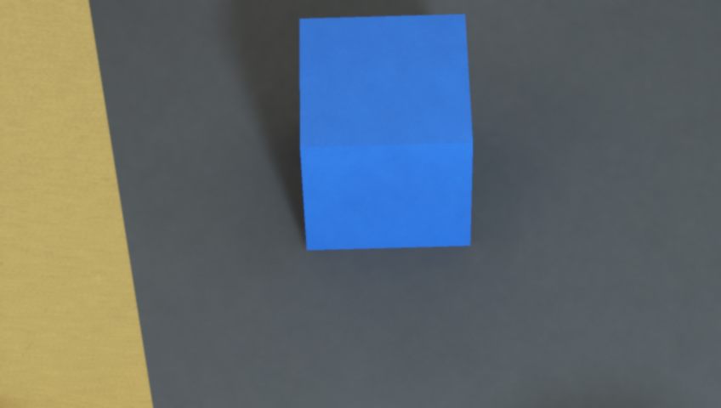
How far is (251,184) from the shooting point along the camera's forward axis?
660 millimetres

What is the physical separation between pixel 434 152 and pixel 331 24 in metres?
0.049

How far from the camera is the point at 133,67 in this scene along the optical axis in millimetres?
687

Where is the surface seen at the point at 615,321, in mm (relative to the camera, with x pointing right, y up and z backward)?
(67, -31, -630)

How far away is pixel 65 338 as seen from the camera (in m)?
1.754

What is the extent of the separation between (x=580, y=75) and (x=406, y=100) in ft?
0.263

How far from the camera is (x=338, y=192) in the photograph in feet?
2.055

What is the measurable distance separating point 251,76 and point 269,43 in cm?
1.3

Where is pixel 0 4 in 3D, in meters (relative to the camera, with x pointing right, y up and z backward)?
(-0.292, 0.162, -1.956)

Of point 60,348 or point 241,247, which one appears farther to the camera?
point 60,348

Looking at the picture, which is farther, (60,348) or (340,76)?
(60,348)

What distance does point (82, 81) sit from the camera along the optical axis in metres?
1.904

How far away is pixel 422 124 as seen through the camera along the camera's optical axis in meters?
0.615

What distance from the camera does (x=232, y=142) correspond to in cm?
66.9

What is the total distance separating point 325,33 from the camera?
63.5 cm

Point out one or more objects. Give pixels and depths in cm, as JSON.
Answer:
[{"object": "cube", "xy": [385, 132], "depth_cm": 61.4}]

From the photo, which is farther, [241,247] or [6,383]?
[6,383]
